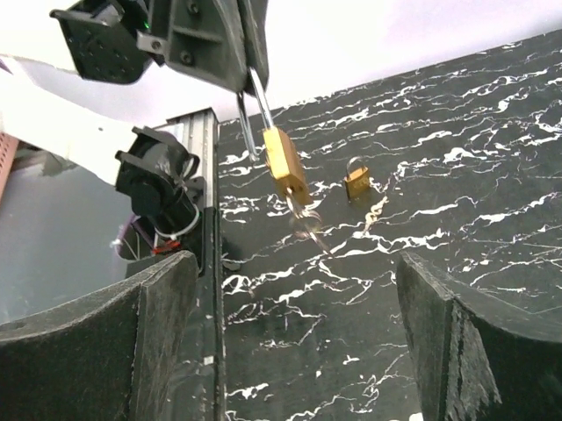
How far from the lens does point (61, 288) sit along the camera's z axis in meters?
0.553

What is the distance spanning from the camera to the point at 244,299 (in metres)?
0.458

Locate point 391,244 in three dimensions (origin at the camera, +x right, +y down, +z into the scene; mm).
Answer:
(134, 41, 454)

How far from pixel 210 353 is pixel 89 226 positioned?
1.102 feet

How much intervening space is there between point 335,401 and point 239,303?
0.161 meters

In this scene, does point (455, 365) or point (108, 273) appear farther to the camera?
point (108, 273)

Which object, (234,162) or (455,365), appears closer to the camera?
(455,365)

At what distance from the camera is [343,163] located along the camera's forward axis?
57.6 centimetres

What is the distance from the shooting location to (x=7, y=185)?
78.7cm

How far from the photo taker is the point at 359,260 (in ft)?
1.482

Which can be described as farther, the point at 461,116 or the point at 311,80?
the point at 311,80

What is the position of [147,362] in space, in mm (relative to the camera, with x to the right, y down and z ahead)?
(-36, 41, 105)

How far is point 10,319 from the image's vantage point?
540 millimetres

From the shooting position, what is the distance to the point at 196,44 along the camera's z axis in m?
0.240

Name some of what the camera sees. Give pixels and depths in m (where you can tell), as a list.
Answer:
- key (310, 224)
- smaller padlock (357, 181): 0.510 m

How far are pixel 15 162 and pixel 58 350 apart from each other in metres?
0.931

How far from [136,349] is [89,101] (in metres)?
0.760

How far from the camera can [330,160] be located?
0.590 metres
